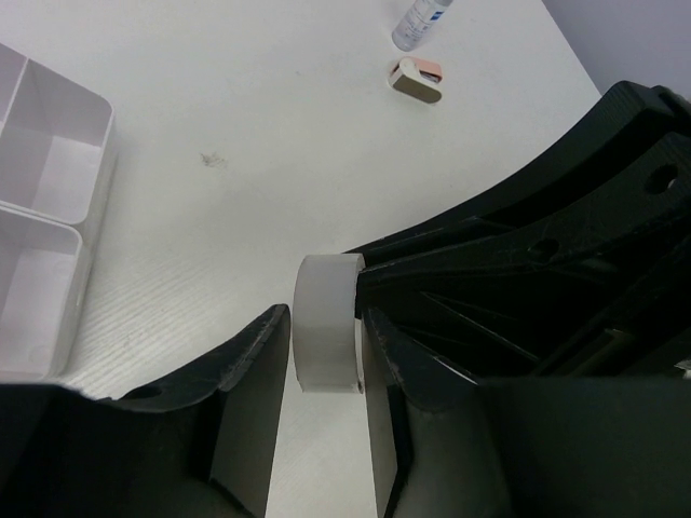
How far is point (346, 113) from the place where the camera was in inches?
17.80

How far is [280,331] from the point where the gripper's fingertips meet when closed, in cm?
2.3

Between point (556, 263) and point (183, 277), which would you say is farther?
point (183, 277)

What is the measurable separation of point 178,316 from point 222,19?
294 millimetres

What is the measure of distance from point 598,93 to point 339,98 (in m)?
0.48

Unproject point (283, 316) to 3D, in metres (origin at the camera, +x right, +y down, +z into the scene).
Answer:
(-0.019, 0.017, 0.140)

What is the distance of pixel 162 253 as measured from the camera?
1.131 ft

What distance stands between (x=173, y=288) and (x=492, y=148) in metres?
0.42

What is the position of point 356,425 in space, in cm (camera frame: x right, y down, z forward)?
(1.4, 14.6, 38.3)

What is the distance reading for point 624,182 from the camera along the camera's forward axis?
0.11 meters

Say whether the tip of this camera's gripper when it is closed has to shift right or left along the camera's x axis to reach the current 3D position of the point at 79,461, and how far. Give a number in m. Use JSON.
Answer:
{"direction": "left", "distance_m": 0.019}

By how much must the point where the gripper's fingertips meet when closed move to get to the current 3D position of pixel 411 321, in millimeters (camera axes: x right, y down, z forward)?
(31, 3, 4)

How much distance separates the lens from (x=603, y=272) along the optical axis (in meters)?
0.12

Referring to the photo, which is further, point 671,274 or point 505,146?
point 505,146

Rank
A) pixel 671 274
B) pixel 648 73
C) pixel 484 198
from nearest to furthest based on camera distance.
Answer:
pixel 671 274
pixel 484 198
pixel 648 73

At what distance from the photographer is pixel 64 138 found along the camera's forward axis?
327 mm

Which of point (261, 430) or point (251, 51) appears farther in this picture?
point (251, 51)

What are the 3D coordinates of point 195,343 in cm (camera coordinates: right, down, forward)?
(-11.7, 6.3, 34.1)

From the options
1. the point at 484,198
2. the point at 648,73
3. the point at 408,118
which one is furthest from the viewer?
the point at 648,73

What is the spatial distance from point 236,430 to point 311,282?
6.7 centimetres

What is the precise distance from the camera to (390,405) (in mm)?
77

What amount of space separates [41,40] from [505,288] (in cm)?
40.7

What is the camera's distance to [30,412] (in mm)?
33

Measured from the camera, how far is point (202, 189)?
37.0cm

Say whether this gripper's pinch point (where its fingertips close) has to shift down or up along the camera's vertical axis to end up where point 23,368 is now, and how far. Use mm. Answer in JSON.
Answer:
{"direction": "down", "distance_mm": 54}

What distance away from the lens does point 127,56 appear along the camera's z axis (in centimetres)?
36.6

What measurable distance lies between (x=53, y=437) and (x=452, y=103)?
56.1cm
